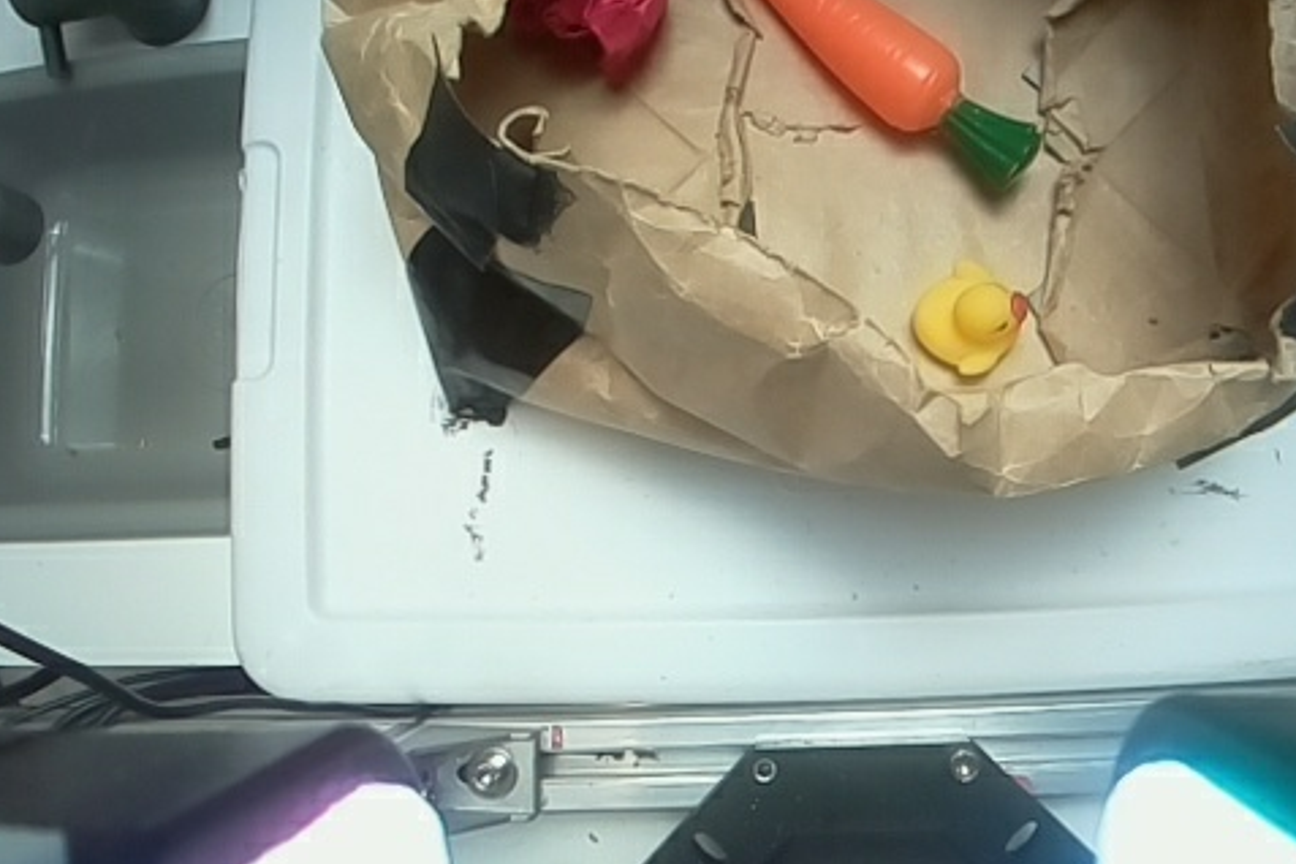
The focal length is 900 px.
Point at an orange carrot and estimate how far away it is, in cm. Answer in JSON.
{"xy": [857, 39], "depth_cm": 28.7}
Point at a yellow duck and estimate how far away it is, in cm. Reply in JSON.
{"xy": [963, 321], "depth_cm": 28.2}
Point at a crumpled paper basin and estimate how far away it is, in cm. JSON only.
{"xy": [816, 384], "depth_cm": 18.5}
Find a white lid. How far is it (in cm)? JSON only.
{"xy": [732, 574], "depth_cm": 29.1}
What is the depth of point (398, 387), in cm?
29.9
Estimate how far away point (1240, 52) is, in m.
0.284
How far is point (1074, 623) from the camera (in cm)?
28.7
